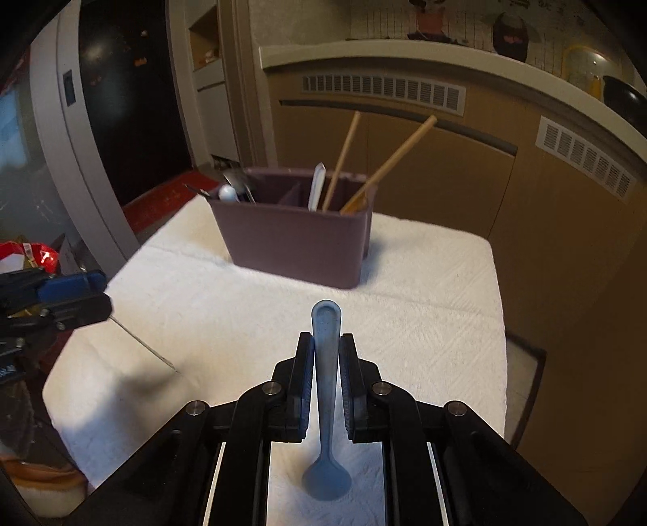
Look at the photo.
Operator: I want to know how far the surface at <258, 355> is from the camera. Measure in mm. Number only.
Robot: 238
Operator: Tell me how far into the scene the grey-blue plastic spoon located at <326, 352> sits, measured from the camera. Measure in mm. Number only.
Robot: 118
Operator: What is the true 3D distance from the surface at <258, 355> to the grey-blue plastic spoon located at <326, 352>, in mm? Number only.
Robot: 145
Operator: Let me know whether the surface at <309, 62> is farther from the camera than 1000 mm.
Robot: No
Operator: Distance of the surface at <130, 373> from the lens, in mm? Number only.
Robot: 213
Operator: I want to know how far the surface at <401, 311> is from the camera. Measure in mm. Number only.
Robot: 262
Operator: what depth is the surface at <205, 115> at
Measure in mm. Number only.
Robot: 1622
Operator: In this photo, does the surface at <206, 160> lie less than 4100 mm from the point the shot was taken from?
Robot: Yes
